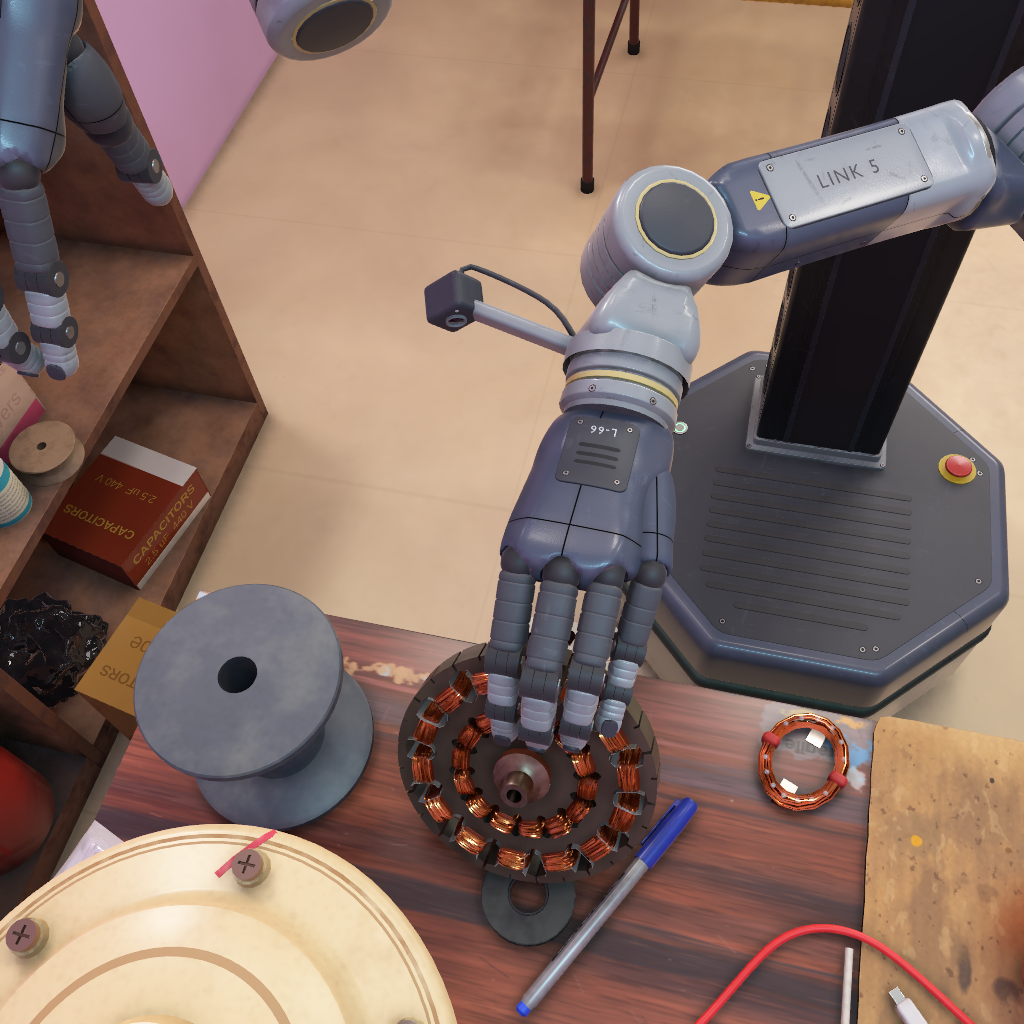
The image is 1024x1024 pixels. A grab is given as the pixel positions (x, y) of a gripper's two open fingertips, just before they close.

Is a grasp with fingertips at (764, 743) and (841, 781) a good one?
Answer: No

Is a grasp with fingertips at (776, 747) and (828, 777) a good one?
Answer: No

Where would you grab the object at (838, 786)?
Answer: [[745, 727], [861, 798]]

